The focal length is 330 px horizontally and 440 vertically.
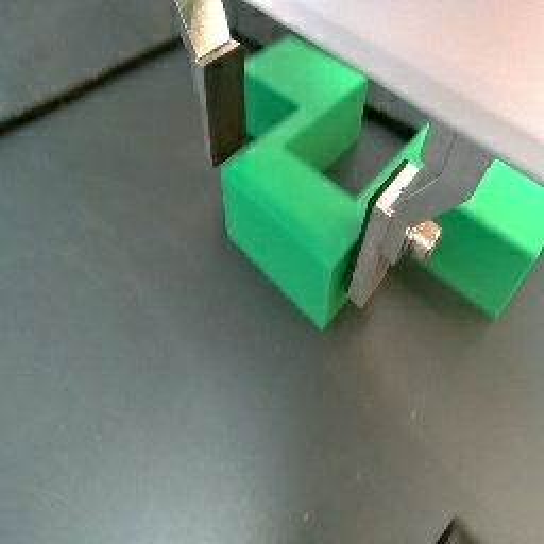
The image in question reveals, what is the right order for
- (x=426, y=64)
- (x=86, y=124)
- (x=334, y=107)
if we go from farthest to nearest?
(x=86, y=124) → (x=334, y=107) → (x=426, y=64)

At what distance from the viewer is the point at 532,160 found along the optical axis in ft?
0.188

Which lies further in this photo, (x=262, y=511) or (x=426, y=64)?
(x=262, y=511)

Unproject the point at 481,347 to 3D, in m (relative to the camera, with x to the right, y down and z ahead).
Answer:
(0.087, 0.022, 0.134)

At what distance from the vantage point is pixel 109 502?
4.23 inches

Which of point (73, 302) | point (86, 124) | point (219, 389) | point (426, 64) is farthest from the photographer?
point (86, 124)

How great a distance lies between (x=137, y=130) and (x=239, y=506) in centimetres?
18.2

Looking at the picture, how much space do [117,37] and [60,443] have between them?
22.1 cm

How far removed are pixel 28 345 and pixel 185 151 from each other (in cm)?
11.3

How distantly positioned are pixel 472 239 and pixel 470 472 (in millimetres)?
66

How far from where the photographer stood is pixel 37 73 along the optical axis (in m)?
0.218

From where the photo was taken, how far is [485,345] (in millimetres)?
134

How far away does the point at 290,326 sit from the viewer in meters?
0.140

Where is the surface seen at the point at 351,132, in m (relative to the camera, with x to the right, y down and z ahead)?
(0.051, -0.063, 0.197)

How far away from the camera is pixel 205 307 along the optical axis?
0.145 meters

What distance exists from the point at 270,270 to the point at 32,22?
0.686 feet

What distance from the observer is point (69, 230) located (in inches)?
6.68

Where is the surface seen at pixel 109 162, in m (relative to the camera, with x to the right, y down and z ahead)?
(-0.093, -0.050, 0.198)

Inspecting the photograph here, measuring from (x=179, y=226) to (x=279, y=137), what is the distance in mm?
60

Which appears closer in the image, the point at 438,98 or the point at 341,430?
the point at 438,98

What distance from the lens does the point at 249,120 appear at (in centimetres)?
20.3

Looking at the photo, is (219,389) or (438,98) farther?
(219,389)

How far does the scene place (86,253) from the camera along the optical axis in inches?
6.36
